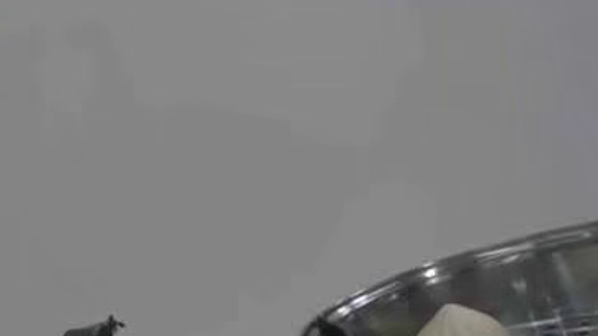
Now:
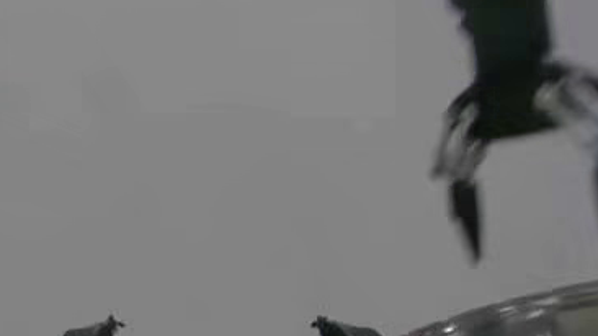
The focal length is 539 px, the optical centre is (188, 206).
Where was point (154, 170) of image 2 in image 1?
[145, 122]
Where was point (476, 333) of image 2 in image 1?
[455, 277]
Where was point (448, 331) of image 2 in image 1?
[429, 276]
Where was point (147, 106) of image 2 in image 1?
[139, 58]
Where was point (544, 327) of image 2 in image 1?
[520, 272]
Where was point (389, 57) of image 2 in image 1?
[380, 11]
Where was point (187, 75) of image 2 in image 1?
[178, 27]
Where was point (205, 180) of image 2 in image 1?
[195, 132]
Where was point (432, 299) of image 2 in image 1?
[414, 250]
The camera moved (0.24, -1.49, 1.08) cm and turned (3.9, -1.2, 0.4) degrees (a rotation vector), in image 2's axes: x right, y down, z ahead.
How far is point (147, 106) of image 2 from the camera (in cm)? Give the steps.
In image 1: (139, 58)
Lens distortion: small
With the camera's turn undone = (139, 58) rotated by (-3.9, 1.2, -0.4) degrees = (150, 97)
Shift in y = 97 - 106 = -9 px, too small to triangulate
Estimated depth ≈ 68.3 cm
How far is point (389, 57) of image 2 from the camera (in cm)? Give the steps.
In image 1: (380, 11)
Lens distortion: small
With the camera's turn undone = (380, 11) rotated by (-3.9, 1.2, -0.4) degrees = (387, 49)
Shift in y = 49 - 57 = -8 px, too small to triangulate
Estimated depth ≈ 67.6 cm
